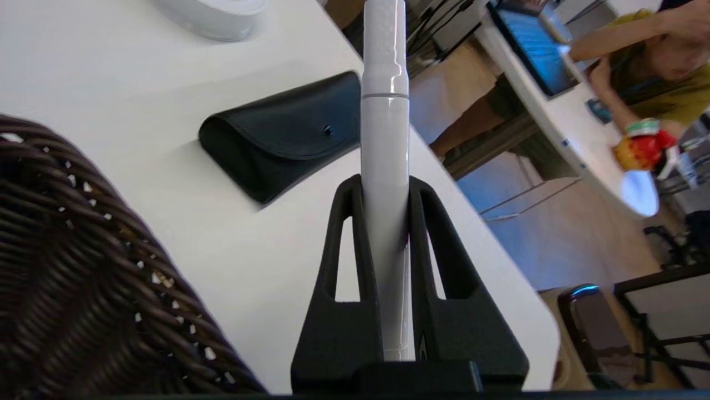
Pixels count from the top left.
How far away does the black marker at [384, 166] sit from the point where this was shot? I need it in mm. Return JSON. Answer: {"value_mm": 114}
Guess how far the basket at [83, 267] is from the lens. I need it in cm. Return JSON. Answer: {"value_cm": 13.2}
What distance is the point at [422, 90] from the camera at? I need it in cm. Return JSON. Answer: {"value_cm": 223.2}
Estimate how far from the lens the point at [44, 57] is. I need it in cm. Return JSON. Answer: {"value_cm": 23.8}
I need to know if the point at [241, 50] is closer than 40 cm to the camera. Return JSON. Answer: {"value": true}
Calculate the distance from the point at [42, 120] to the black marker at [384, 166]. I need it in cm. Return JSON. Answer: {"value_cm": 23.3}
